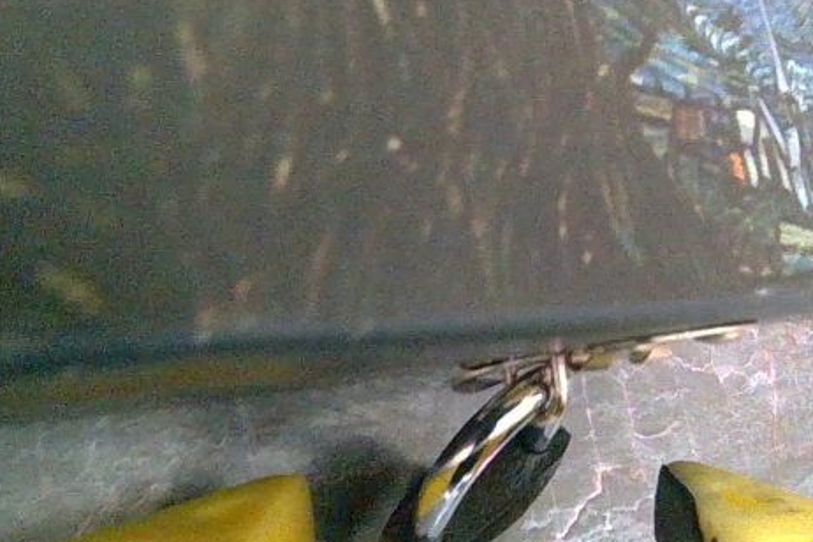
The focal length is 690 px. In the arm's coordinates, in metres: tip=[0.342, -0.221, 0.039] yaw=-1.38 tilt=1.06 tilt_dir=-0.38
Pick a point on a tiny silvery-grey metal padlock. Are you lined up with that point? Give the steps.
Tiny silvery-grey metal padlock: at (444, 539)
Going straight down, the gripper lands at: (489, 502)
Offset right in the picture ≈ -0.009 m
Offset up in the picture ≈ -0.004 m
Picture right, in the arm's axes = (cos(yaw), sin(yaw)) = (cos(-1.38), sin(-1.38)) = (0.190, -0.982)
Picture up, in the arm's axes = (-sin(yaw), cos(yaw)) = (0.982, 0.190)
Move = offset right × picture right + offset up × picture up = -0.009 × (0.190, -0.982) + (-0.004) × (0.982, 0.190) = (-0.006, 0.008) m
Goal = tip + move = (0.342, -0.221) + (-0.006, 0.008) = (0.336, -0.213) m
Distance to move = √((-0.006)² + 0.008²) = 0.010 m
Lined up (within 0.02 m)? 0.010 < 0.02, so yes
